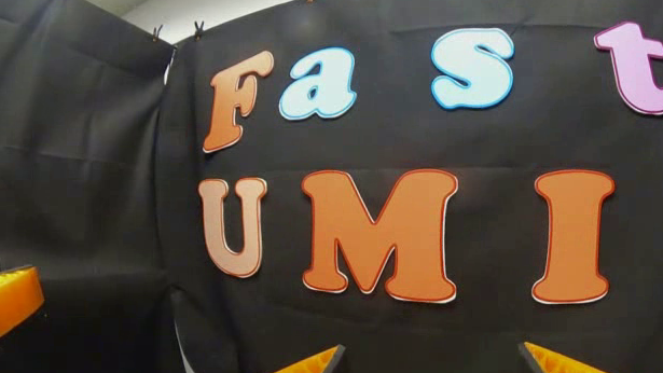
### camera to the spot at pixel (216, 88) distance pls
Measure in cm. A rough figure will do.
Estimated at 107 centimeters.

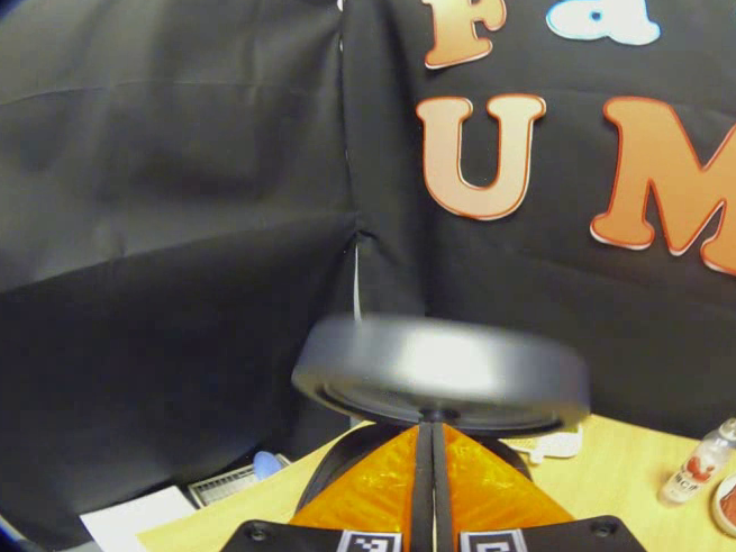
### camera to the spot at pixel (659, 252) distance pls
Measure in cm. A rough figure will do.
Estimated at 48 centimeters.

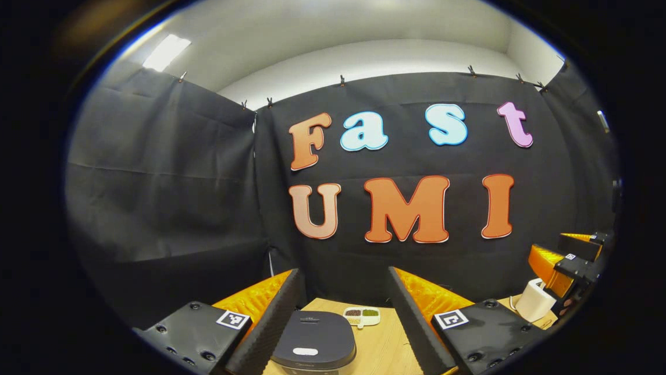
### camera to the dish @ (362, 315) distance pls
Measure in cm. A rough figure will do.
Estimated at 61 centimeters.

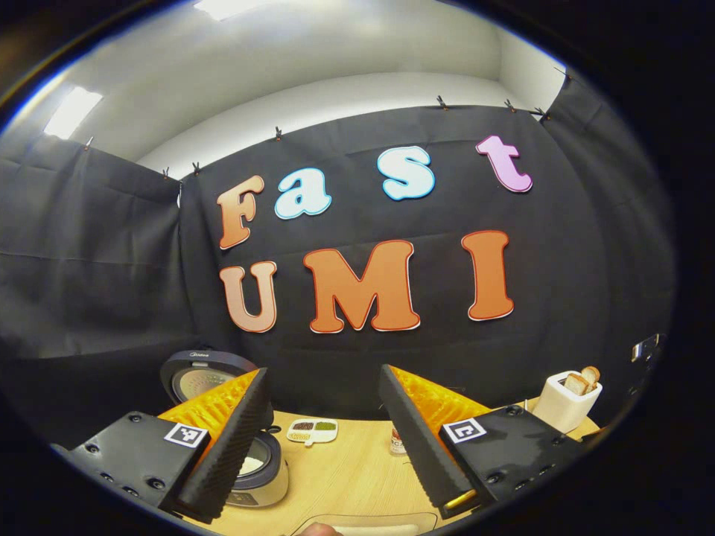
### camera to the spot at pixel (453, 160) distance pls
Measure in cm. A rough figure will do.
Estimated at 72 centimeters.

